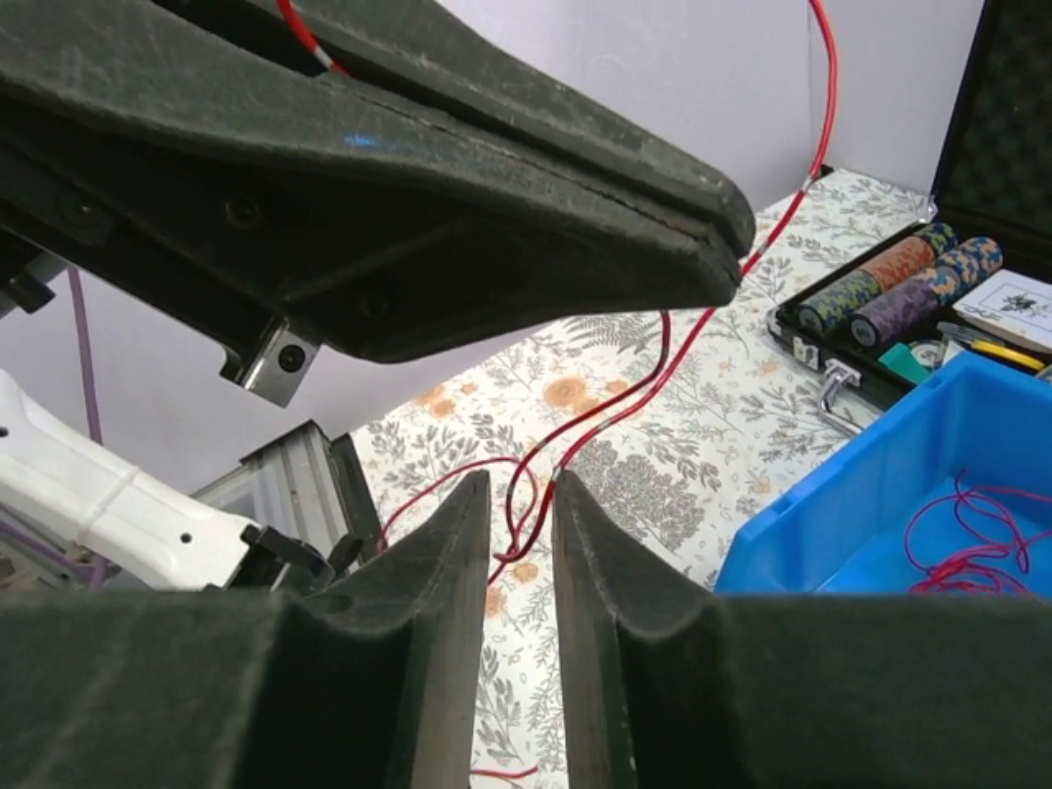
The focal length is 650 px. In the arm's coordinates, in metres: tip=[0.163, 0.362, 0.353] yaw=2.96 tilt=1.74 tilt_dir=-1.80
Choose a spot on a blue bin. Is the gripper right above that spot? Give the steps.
Blue bin: at (977, 419)
Where the gripper would land: (520, 484)
Gap right in the image ≈ 0.231 m
Gap up in the image ≈ 0.215 m
Image right, in the arm's axes = (cos(yaw), sin(yaw)) = (cos(2.96), sin(2.96)) = (-0.984, 0.181)
Image up, in the arm's axes = (-sin(yaw), cos(yaw)) = (-0.181, -0.984)
Move = gap right · image right + gap up · image up = 0.231 · (-0.984, 0.181) + 0.215 · (-0.181, -0.984) = (-0.266, -0.170) m
Target = tip + move = (0.163, 0.362) + (-0.266, -0.170) = (-0.103, 0.192) m
Distance to move = √((-0.266)² + (-0.170)²) = 0.316 m
Lined up (within 0.02 m)? 0.316 ≥ 0.02, so no
